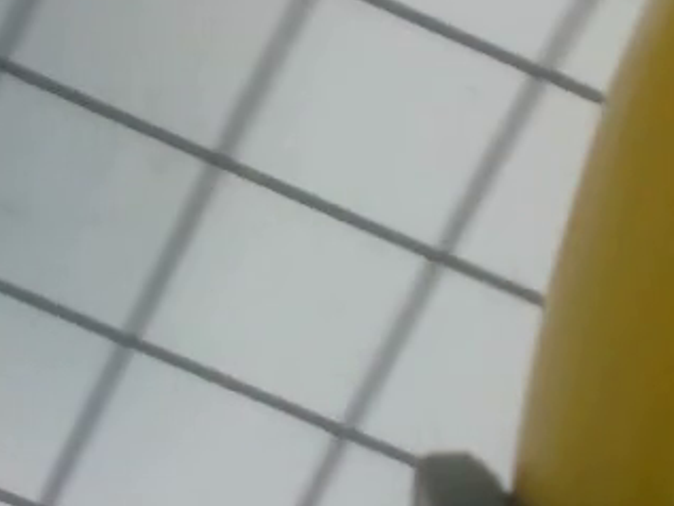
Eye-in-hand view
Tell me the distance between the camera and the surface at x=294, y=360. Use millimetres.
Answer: 251
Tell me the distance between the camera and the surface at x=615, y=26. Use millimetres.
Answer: 250
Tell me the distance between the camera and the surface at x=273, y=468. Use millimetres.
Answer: 253
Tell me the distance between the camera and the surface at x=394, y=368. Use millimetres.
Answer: 254
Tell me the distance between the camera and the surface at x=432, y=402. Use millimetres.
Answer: 255
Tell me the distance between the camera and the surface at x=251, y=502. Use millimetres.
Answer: 253
